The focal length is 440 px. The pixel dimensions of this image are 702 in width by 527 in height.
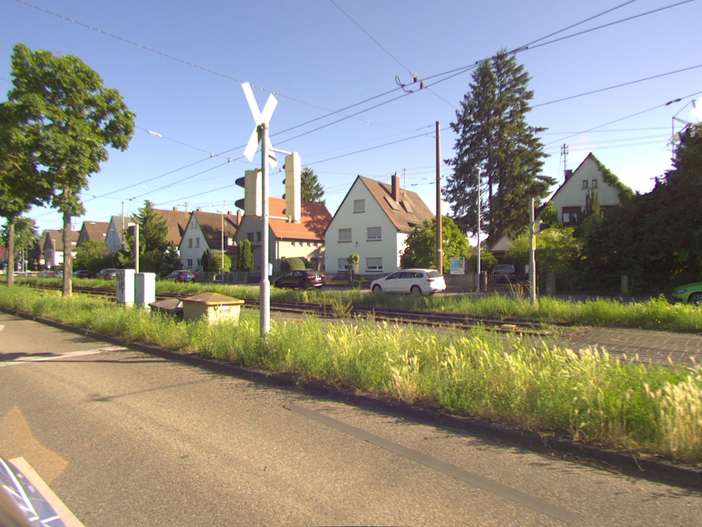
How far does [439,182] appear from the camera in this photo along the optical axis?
27.6 metres

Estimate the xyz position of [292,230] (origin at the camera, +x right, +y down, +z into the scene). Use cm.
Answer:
(-673, -373, 5101)

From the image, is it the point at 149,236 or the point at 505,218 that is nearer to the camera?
the point at 505,218

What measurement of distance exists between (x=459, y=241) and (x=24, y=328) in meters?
26.2

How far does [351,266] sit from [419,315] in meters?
27.2

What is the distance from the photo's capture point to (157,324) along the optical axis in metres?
9.12

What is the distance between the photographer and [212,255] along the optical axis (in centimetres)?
4877

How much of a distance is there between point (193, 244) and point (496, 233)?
133 feet

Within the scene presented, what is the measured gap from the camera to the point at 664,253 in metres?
19.3

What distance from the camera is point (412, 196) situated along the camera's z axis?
161ft

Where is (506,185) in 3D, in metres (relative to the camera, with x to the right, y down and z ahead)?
(18.88, -9.17, 52.65)

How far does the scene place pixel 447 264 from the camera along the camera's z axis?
30071 mm

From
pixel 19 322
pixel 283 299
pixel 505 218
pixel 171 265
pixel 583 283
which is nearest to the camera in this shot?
pixel 19 322

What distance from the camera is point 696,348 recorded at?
25.2 feet

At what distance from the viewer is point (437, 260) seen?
2750 cm

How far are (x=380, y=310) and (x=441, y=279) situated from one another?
9.32m

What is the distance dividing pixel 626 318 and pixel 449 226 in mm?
22001

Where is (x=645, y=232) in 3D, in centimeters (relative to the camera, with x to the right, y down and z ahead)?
(1333, -138, 1947)

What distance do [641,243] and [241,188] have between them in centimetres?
1940

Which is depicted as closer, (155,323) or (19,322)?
(155,323)

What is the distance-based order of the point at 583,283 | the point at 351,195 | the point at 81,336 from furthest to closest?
the point at 351,195
the point at 583,283
the point at 81,336

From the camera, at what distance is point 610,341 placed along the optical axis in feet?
27.5

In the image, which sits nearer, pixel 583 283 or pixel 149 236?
pixel 583 283
